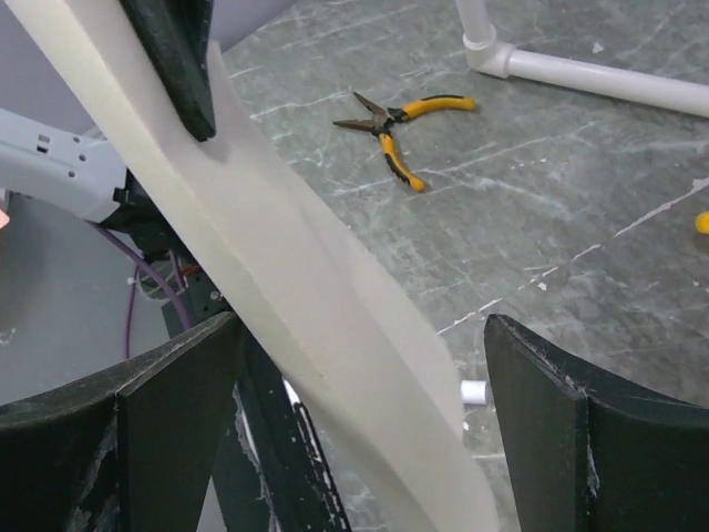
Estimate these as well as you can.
Question: So which is further, the spot at pixel (69, 405) or the spot at pixel (239, 452)?
Answer: the spot at pixel (239, 452)

Question: how far the spot at pixel (239, 452) from the spot at pixel (460, 321)
Answer: 256 mm

Question: Work out how far the spot at pixel (216, 413) is from the camera's viewpoint.
Answer: 128 mm

